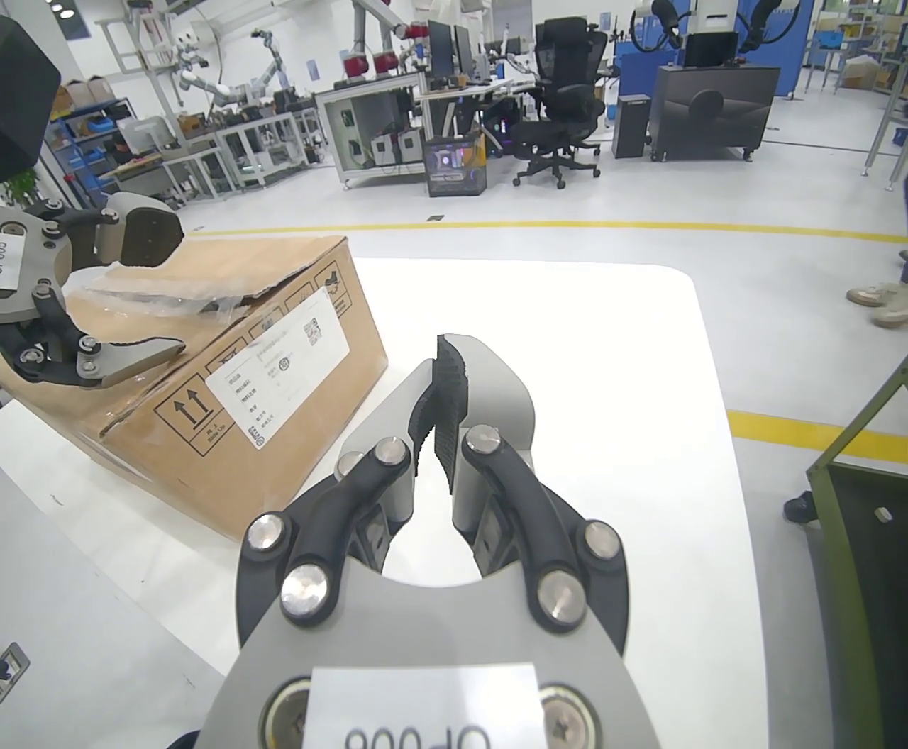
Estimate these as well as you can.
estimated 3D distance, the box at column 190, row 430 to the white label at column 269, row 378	6.6 centimeters.
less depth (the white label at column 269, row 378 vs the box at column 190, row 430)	The box.
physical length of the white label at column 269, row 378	12.7 centimeters.
